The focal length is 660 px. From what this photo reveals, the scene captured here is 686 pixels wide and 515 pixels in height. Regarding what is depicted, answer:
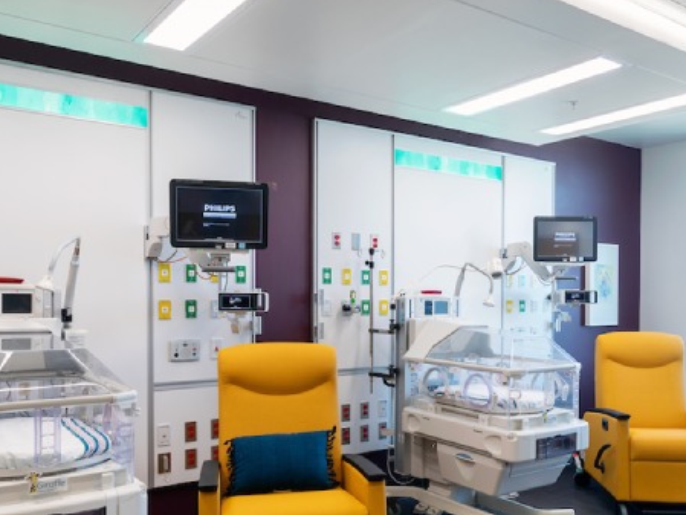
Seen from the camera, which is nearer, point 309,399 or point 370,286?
point 309,399

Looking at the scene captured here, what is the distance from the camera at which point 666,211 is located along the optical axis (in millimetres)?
6383

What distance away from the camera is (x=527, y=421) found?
357 cm

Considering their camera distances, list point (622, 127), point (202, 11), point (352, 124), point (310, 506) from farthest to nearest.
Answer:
1. point (622, 127)
2. point (352, 124)
3. point (202, 11)
4. point (310, 506)

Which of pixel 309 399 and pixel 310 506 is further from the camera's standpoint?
pixel 309 399

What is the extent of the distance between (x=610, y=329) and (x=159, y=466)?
4.49m

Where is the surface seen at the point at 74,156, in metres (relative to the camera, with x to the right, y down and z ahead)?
(-1.46, -0.54, 3.72)

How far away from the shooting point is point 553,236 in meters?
5.03

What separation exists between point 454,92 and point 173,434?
2806 mm

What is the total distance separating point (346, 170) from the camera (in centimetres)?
474

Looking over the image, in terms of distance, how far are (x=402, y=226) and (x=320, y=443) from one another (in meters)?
2.24

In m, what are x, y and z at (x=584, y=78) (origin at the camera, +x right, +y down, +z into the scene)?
(1.49, -1.09, 4.14)

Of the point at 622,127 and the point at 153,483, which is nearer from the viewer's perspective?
the point at 153,483

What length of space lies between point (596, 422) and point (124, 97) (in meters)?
3.75

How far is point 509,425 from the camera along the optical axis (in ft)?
11.5

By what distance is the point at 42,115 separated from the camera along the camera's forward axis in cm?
365

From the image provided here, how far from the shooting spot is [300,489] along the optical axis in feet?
10.1

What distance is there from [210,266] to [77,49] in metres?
1.40

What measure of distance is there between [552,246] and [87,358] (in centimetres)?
349

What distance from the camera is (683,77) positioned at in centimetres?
412

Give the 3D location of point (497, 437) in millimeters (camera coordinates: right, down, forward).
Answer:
(843, 988, 3503)

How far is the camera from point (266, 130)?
4.44 m

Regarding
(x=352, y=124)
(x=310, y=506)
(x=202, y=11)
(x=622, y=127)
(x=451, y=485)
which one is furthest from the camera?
(x=622, y=127)
